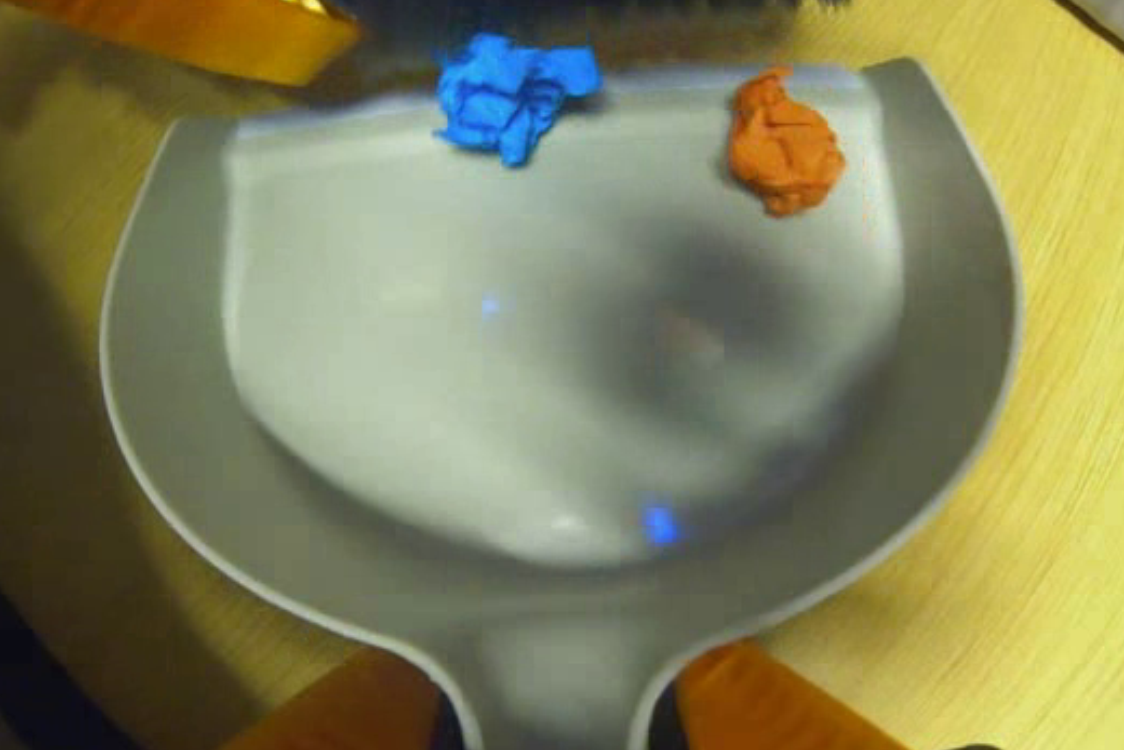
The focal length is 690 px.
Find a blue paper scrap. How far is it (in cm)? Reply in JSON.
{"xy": [509, 96], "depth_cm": 17.2}
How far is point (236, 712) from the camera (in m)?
0.156
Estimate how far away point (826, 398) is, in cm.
16.1
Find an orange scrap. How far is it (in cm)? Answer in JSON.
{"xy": [785, 141], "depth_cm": 16.8}
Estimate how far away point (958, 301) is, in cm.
14.4
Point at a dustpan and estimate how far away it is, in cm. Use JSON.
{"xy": [552, 387], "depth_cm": 17.3}
